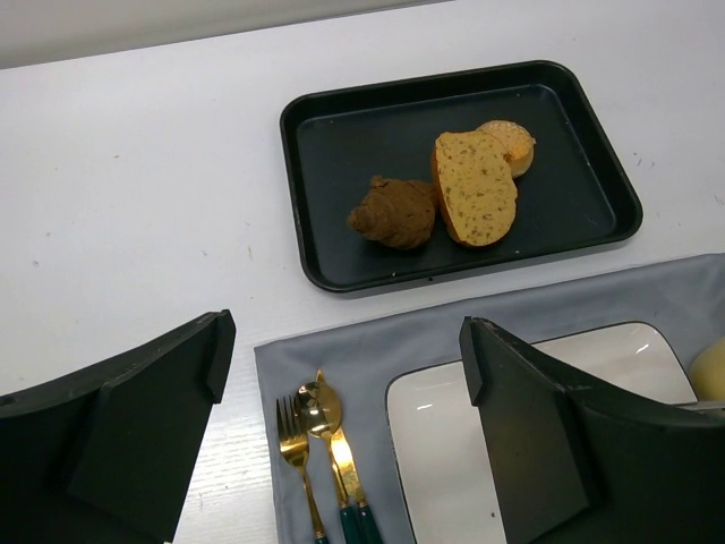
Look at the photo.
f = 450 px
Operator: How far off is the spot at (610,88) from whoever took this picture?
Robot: 52.8 centimetres.
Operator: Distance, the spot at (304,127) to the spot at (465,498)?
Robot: 40.5 centimetres.
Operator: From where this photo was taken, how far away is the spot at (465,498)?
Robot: 34.8 centimetres.
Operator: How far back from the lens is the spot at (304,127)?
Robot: 50.5 centimetres.
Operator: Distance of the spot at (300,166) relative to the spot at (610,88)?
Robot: 38.1 centimetres.
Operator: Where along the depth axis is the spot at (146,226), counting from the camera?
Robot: 45.7 centimetres.
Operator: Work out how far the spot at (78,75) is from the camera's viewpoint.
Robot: 53.8 centimetres.
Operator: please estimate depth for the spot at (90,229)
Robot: 45.5 centimetres.
